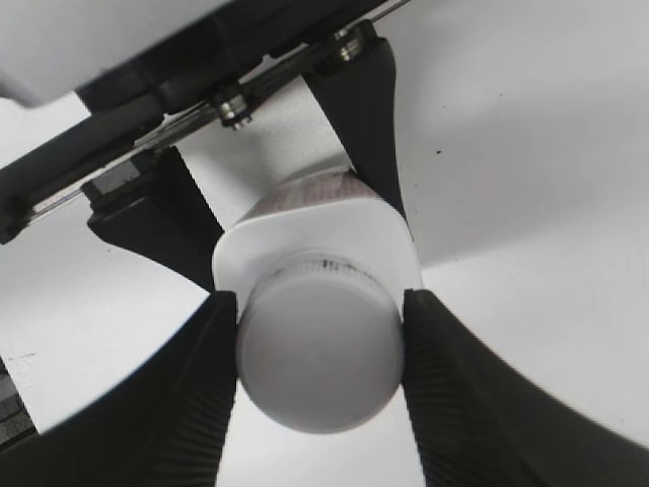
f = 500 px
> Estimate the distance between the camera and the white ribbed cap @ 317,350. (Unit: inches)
4
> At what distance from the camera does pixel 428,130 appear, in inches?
8
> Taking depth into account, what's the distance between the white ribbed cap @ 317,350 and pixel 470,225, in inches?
5
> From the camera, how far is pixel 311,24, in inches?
5
